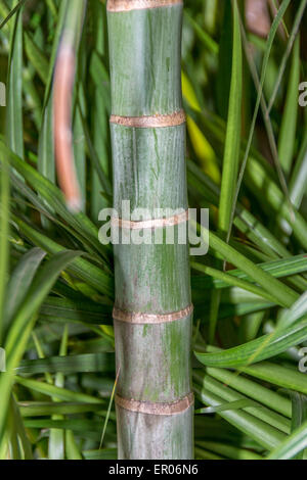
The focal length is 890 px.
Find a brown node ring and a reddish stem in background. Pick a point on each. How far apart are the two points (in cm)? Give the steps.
Brown node ring: at (150, 317), depth ≈ 84.5 cm
Reddish stem in background: at (66, 125), depth ≈ 63.1 cm
Offset across the image ≈ 16.6 cm
Depth offset = 84.5 − 63.1 = 21.4 cm
Total distance = √(offset across the image² + depth offset²) = √(16.6² + 21.4²) = 27.1 cm
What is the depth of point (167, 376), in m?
0.865
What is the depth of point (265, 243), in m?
1.123
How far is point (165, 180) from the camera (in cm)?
79.9
